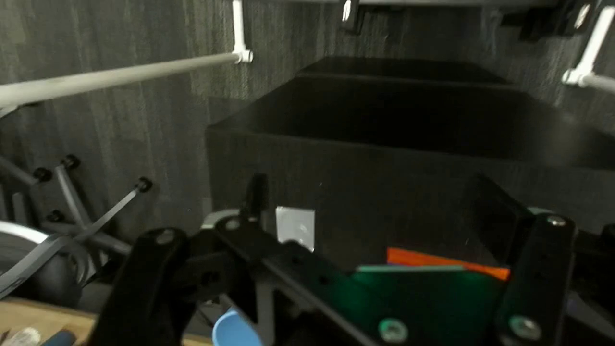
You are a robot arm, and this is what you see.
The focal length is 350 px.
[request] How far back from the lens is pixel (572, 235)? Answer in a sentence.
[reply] Pixel (572, 235) sits 0.109 meters from the camera.
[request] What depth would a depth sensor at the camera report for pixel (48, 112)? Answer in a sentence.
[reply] The camera sees pixel (48, 112) at a depth of 1.604 meters.
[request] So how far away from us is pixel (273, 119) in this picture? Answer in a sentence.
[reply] The picture puts pixel (273, 119) at a depth of 0.453 meters.
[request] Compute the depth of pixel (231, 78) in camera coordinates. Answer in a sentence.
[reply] The picture puts pixel (231, 78) at a depth of 1.327 meters.
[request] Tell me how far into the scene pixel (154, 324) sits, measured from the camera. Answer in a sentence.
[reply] The range from the camera to pixel (154, 324) is 0.075 meters.
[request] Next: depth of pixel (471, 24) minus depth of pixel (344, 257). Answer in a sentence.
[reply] Taking pixel (344, 257) as the reference, pixel (471, 24) is farther away by 0.673 meters.
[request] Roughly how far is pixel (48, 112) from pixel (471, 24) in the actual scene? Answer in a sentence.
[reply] As the crow flies, pixel (48, 112) to pixel (471, 24) is 1.770 meters.
